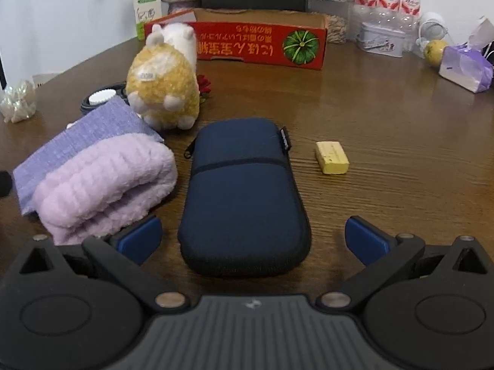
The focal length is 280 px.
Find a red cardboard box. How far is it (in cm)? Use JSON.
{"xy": [250, 36], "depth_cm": 43.0}
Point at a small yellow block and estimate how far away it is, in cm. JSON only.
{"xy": [330, 154], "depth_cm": 22.5}
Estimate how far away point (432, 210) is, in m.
0.186
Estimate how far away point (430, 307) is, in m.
0.046
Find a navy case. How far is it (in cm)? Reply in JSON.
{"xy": [244, 224], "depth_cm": 14.6}
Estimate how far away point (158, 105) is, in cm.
20.9
